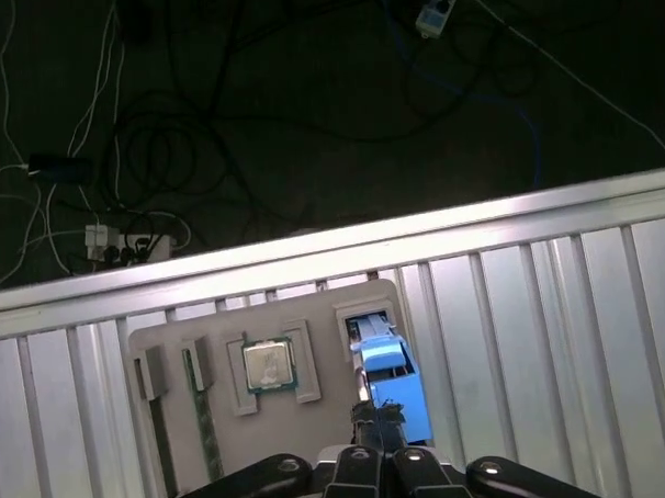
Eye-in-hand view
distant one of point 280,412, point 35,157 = Point 35,157.
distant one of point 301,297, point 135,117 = Point 135,117.
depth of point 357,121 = 114.8 cm.
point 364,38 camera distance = 114.8 cm.
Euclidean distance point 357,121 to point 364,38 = 22.1 cm.
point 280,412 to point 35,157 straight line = 121.9 cm.
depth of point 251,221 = 115.6 cm.
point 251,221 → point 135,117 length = 42.5 cm.
